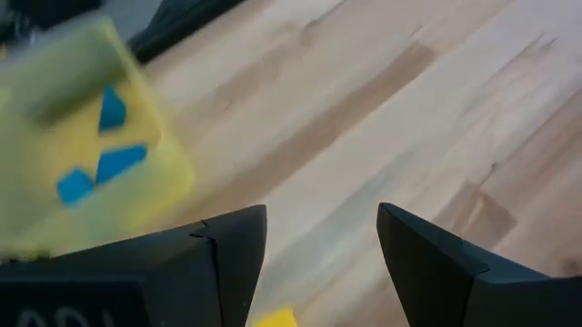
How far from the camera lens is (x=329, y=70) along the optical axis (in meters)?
0.288

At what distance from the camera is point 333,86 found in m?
0.278

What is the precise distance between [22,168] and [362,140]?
297mm

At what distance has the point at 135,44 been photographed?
0.336 metres

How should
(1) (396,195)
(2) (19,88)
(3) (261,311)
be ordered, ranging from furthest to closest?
(2) (19,88) → (1) (396,195) → (3) (261,311)

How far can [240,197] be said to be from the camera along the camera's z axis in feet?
0.791

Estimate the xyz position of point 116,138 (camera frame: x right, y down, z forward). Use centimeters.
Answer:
(-17.7, -2.8, 29.3)

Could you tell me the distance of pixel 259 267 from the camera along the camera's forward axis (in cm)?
9.3

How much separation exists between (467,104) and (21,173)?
1.262 ft

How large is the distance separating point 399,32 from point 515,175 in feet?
0.570

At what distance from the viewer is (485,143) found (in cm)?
22.7

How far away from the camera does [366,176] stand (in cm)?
23.2

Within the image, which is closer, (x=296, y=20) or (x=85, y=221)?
(x=85, y=221)

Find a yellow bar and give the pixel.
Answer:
(274,319)

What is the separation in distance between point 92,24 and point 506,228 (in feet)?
1.268

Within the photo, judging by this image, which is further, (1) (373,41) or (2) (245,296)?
(1) (373,41)

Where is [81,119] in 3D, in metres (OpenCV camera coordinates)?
(-0.228, -0.051, 0.313)

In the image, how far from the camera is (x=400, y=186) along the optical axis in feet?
0.732
